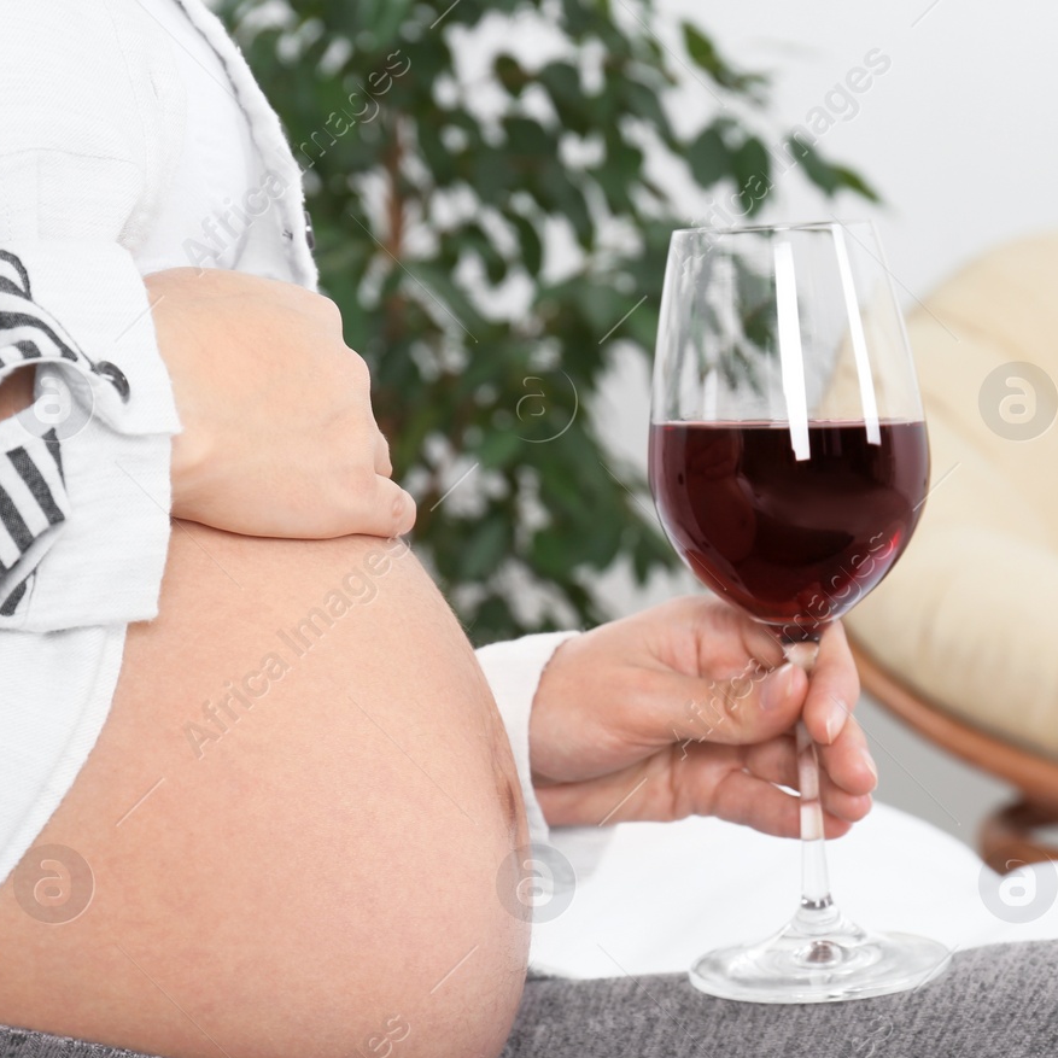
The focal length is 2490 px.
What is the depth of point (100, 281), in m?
0.667
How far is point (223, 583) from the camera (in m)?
0.680
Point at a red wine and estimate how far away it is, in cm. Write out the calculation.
Position in the image: (788, 512)
Opposite edges: (658, 502), (918, 520)
Apparent span = √((918 - 658)² + (520 - 502)²) = 261 px
Actual span ≈ 7.2 cm
Depth = focal length × actual span / apparent span = 2490 × 7.2 / 261 = 68.7 cm
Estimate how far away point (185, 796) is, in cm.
64.7
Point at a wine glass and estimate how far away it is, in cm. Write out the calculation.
Position in the image: (790, 512)
Opposite edges: (773, 228), (825, 998)
Apparent span = √((825 - 773)² + (998 - 228)²) = 772 px
Actual span ≈ 21.3 cm
Depth = focal length × actual span / apparent span = 2490 × 21.3 / 772 = 68.7 cm
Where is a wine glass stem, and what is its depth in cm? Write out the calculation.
Position in the image: (810, 811)
Opposite edges: (800, 643), (817, 923)
Apparent span = √((817 - 800)² + (923 - 643)²) = 281 px
Actual span ≈ 8.0 cm
Depth = focal length × actual span / apparent span = 2490 × 8.0 / 281 = 70.9 cm
